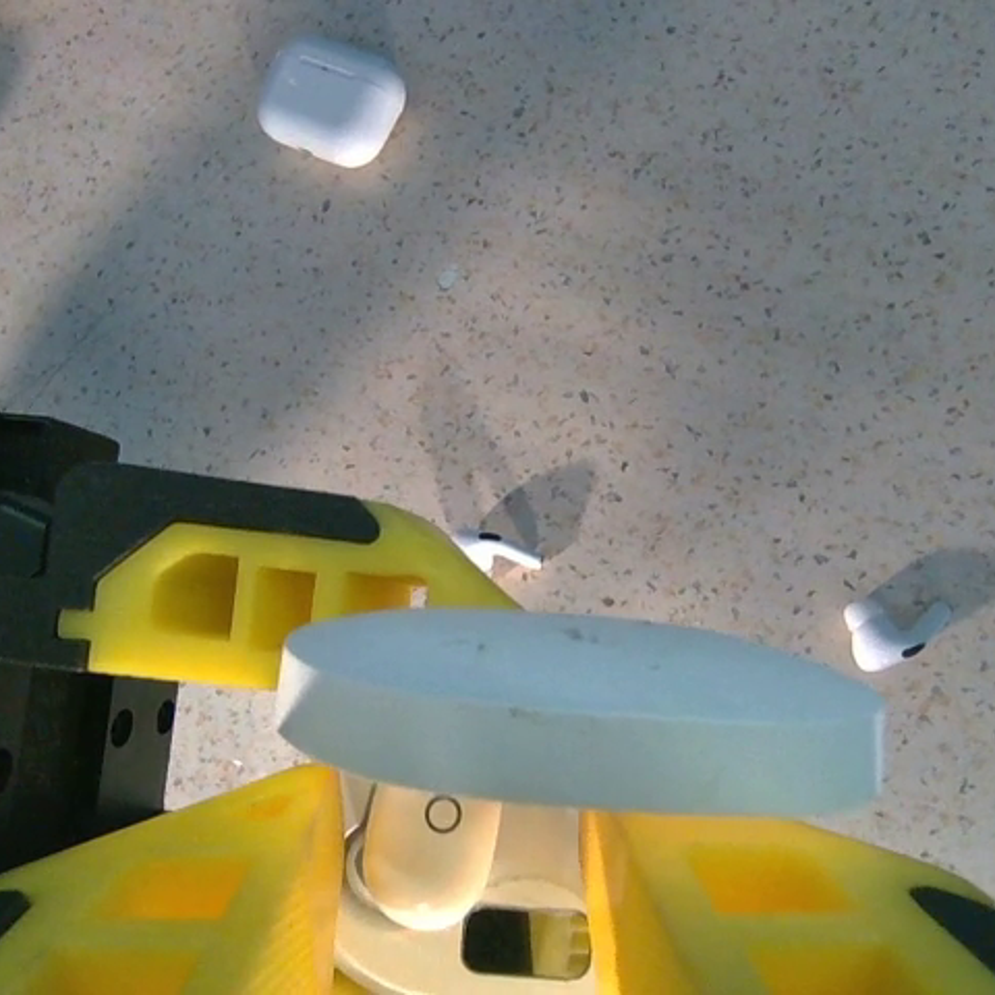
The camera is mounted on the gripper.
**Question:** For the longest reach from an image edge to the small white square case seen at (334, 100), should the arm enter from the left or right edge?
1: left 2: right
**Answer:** 2

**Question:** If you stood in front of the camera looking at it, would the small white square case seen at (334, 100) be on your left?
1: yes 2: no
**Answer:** 2

